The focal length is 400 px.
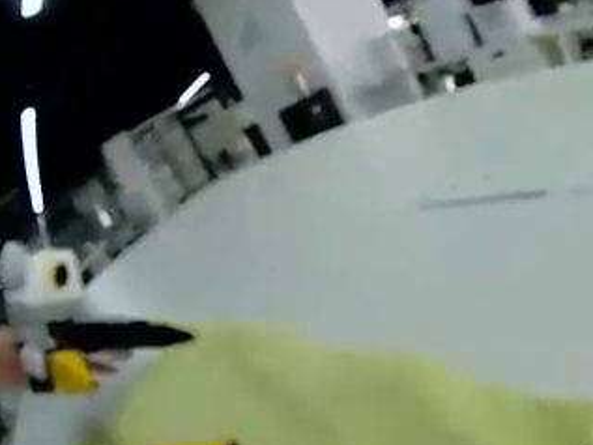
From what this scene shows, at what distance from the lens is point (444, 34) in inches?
80.99

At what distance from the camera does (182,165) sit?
245.01 inches

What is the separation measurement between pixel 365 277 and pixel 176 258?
0.571m

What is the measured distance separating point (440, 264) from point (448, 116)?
1.639ft

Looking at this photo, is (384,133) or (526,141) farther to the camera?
(384,133)

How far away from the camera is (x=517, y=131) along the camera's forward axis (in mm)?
425

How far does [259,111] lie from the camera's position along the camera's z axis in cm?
323.3

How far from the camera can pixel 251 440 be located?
0.205 metres

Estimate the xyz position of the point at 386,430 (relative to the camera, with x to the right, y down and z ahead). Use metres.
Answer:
(0.038, 0.096, 0.159)

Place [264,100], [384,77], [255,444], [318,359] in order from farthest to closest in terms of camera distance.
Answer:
[264,100], [384,77], [318,359], [255,444]

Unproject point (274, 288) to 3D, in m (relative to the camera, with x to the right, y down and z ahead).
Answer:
(-0.023, 0.065, 0.384)

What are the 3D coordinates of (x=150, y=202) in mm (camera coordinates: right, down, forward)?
(-2311, -345, 5873)

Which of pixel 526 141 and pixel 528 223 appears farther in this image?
pixel 526 141

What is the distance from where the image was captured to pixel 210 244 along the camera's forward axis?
725 millimetres

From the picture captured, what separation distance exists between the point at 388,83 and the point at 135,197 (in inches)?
177.91

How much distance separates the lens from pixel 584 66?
23.44 inches

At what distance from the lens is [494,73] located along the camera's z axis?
1.952 m

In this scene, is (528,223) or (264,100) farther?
(264,100)

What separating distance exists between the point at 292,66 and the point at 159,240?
2.027 metres

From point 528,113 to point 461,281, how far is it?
0.381 metres

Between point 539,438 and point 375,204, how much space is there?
0.350m

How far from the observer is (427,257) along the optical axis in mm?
283

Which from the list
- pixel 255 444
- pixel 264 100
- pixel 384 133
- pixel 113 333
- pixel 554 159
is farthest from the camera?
pixel 264 100
